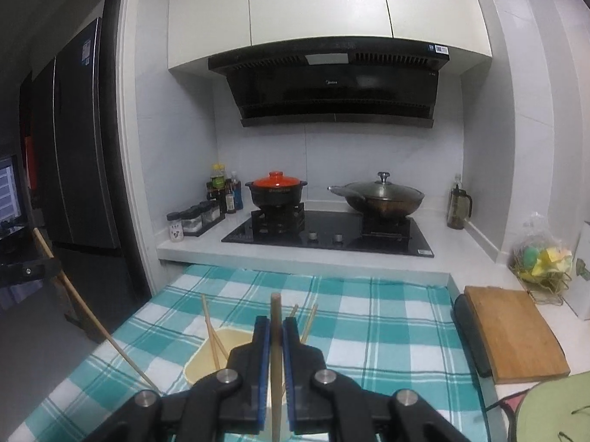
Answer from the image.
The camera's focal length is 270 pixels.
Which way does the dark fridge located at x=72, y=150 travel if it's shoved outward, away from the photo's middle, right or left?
Left.

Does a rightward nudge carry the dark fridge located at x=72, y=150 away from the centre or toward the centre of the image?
Toward the centre.

